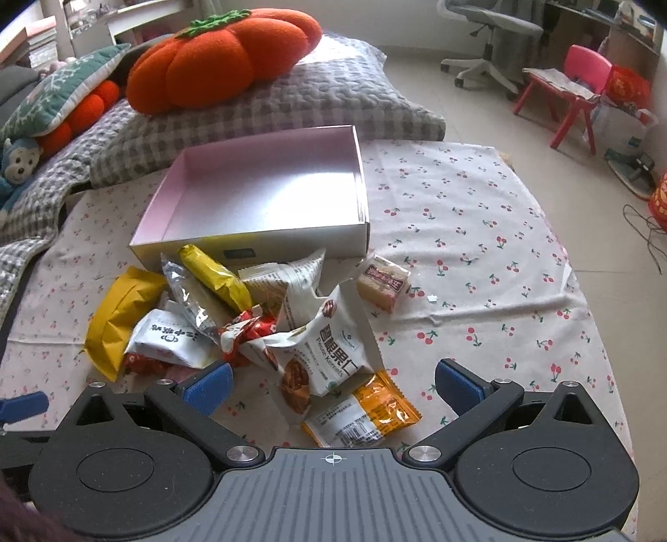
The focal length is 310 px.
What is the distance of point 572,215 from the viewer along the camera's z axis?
77.5 centimetres

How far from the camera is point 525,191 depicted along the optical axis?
368 millimetres

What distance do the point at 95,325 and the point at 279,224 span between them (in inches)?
8.96

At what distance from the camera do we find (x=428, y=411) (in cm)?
21.6

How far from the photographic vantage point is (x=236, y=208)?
0.359m

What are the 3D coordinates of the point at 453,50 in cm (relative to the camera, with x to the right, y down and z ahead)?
(85.5, -170.2, 162.4)

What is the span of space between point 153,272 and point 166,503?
0.334m

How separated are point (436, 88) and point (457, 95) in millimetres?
128

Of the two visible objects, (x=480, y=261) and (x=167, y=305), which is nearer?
(x=167, y=305)

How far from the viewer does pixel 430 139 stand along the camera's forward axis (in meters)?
0.435

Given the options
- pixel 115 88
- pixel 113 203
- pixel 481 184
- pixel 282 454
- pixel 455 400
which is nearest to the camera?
pixel 282 454

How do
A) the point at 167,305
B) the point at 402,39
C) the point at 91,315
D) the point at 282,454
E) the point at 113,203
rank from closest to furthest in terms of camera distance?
1. the point at 282,454
2. the point at 167,305
3. the point at 91,315
4. the point at 113,203
5. the point at 402,39

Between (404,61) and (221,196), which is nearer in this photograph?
(221,196)

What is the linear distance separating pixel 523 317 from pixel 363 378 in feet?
0.537

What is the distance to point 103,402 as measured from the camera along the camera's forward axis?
0.067 m

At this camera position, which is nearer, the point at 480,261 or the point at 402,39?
the point at 480,261

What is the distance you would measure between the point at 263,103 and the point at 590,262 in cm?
90.8

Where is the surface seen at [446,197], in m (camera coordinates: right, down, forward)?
(0.136, -0.109, 0.350)

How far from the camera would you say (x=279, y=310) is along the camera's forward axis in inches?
9.51

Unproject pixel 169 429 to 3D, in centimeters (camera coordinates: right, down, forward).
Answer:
(-4.5, 3.9, 7.0)

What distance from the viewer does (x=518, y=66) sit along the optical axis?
4.338 feet

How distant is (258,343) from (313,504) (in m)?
0.160

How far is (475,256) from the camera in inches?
11.71
